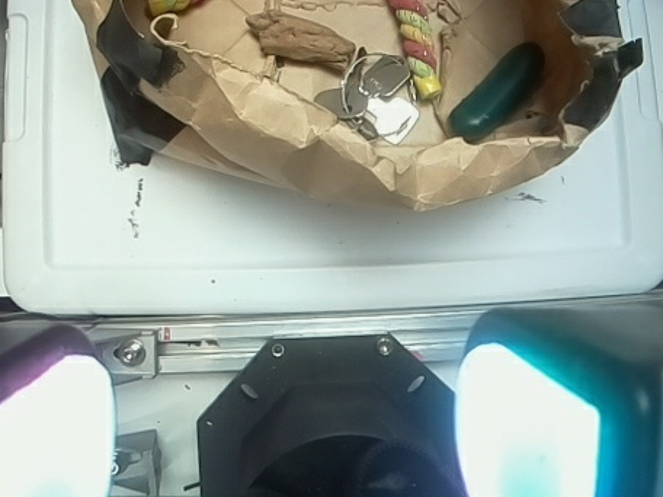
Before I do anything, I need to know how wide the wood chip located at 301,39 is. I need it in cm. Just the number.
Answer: 2.5
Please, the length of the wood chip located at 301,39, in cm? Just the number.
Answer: 6.6
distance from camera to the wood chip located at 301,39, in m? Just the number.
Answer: 0.283
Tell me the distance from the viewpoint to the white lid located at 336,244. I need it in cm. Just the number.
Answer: 28.9
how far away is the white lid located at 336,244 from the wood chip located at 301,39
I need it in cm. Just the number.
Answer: 12.4
